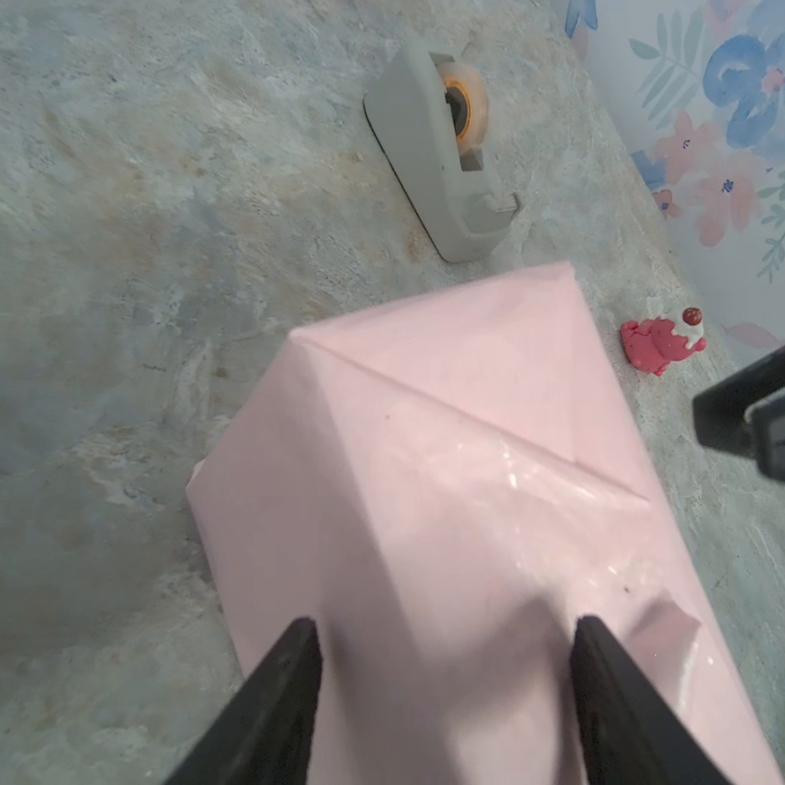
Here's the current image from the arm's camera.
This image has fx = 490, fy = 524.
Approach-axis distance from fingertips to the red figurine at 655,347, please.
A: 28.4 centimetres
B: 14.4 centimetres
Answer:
A
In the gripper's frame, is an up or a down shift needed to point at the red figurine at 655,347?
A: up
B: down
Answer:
B
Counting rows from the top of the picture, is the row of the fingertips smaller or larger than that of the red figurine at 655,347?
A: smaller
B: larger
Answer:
B
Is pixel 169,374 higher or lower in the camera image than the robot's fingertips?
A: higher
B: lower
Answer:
A
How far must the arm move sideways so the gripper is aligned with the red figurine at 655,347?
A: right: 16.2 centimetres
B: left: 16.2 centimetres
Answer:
A
